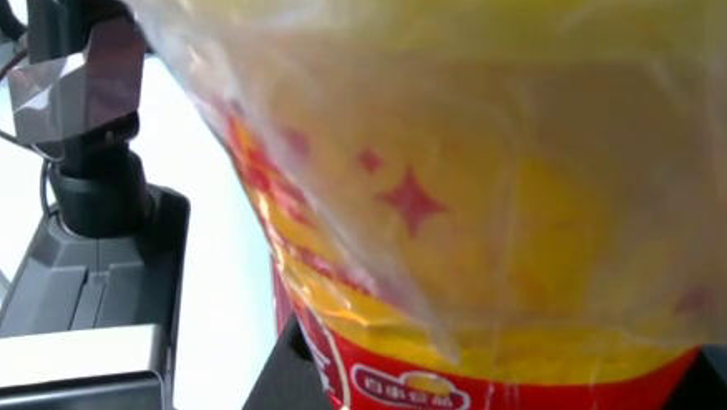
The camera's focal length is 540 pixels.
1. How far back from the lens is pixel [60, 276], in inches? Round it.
21 in
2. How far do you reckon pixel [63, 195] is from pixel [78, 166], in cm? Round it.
4 cm
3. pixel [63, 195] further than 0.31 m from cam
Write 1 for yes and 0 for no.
1
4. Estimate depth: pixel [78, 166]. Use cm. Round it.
52 cm
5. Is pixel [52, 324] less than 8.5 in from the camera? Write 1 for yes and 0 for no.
0
